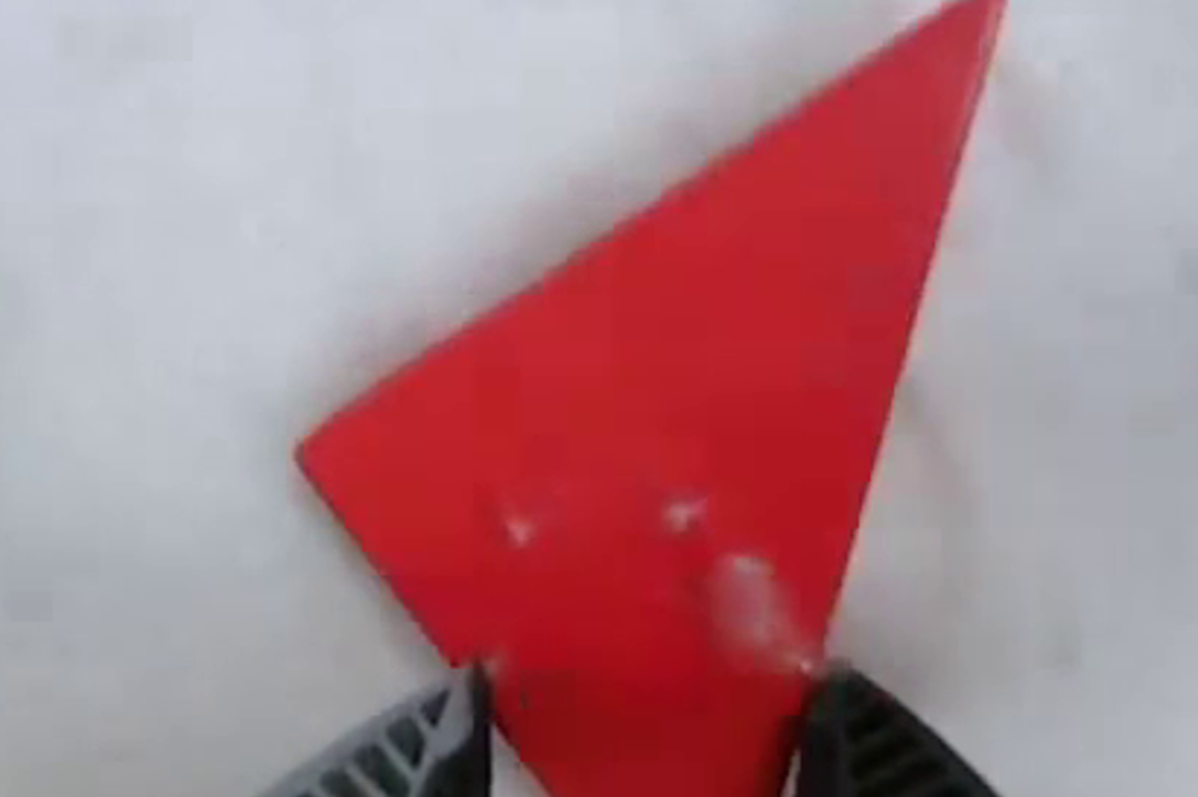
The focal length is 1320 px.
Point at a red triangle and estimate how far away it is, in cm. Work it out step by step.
Pixel: (609, 489)
Edge pixels: (413, 362), (863, 490)
Apparent span = √((863 - 413)² + (490 - 362)²) = 468 px
True span ≈ 3.9 cm
Distance = focal length × true span / apparent span = 1320 × 3.9 / 468 = 11.0 cm
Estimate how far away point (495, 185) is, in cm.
10.8
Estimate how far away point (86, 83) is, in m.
0.106
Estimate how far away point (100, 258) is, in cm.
11.0
